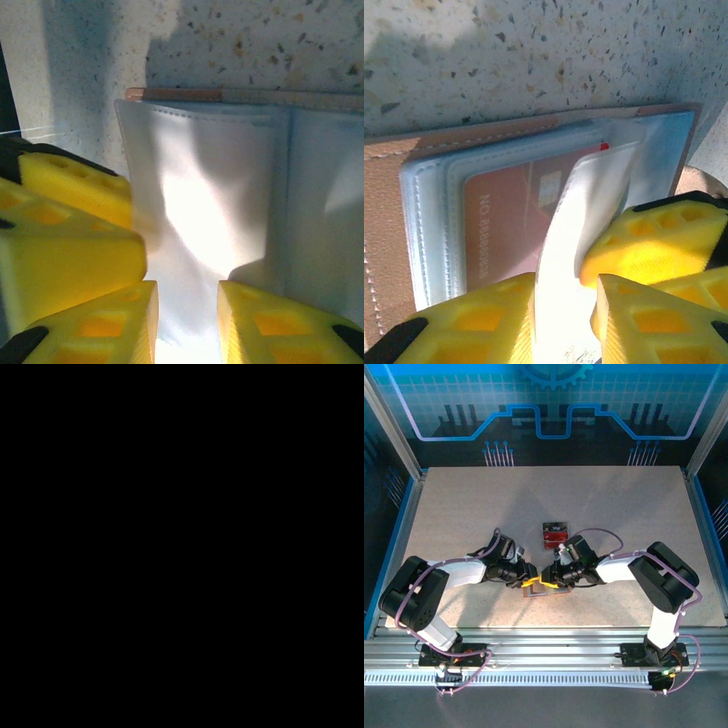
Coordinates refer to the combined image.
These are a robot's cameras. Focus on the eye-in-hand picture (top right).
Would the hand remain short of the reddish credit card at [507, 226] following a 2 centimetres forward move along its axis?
No
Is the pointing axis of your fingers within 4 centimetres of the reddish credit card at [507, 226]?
Yes
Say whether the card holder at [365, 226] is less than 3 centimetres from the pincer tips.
No
